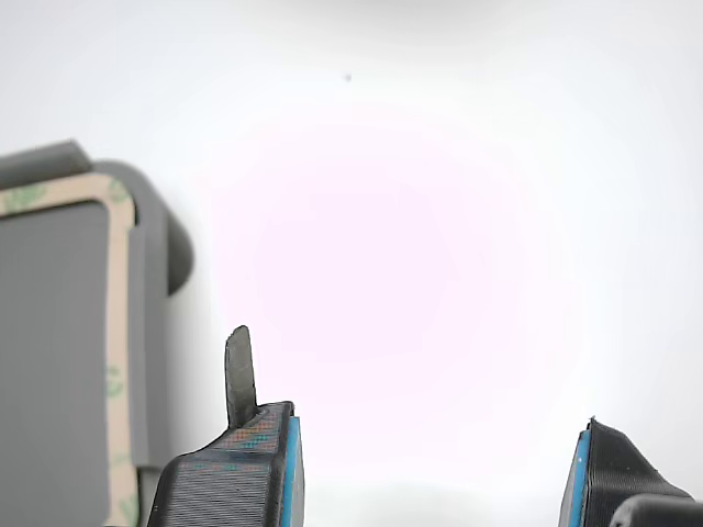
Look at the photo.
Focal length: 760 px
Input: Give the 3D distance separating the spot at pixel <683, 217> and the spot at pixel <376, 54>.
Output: Roughly 16.8 cm.
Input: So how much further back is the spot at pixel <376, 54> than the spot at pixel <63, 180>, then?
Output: Roughly 7.3 cm.
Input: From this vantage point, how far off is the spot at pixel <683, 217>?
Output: Roughly 32.2 cm.
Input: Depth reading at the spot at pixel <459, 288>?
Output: Roughly 32.0 cm.
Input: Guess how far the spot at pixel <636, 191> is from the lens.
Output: Roughly 32.7 cm.
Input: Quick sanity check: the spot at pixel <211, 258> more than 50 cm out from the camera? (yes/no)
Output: No.
